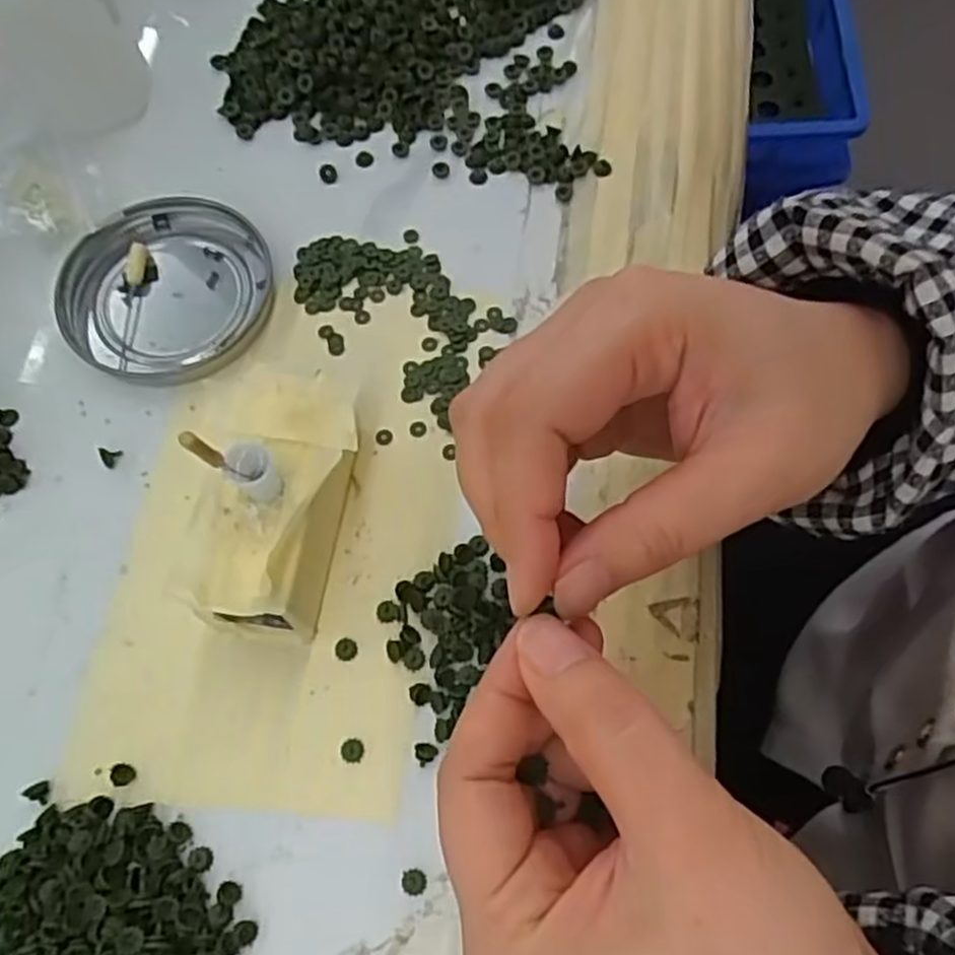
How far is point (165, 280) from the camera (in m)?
0.301
